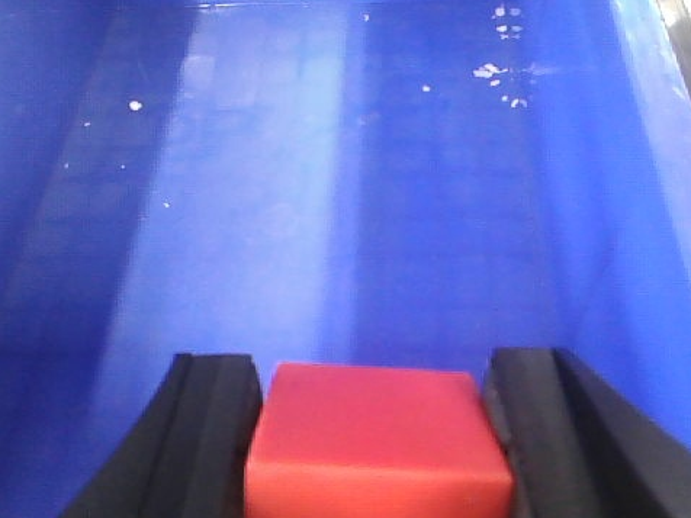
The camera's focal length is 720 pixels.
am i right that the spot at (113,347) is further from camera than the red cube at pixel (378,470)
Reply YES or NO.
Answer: YES
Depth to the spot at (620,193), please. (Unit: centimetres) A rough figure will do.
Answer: 28cm
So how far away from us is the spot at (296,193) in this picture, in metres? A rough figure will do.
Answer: 0.46m
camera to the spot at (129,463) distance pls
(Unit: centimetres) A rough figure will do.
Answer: 9cm
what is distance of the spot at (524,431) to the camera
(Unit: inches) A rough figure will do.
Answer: 4in
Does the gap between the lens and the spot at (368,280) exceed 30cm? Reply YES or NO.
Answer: YES
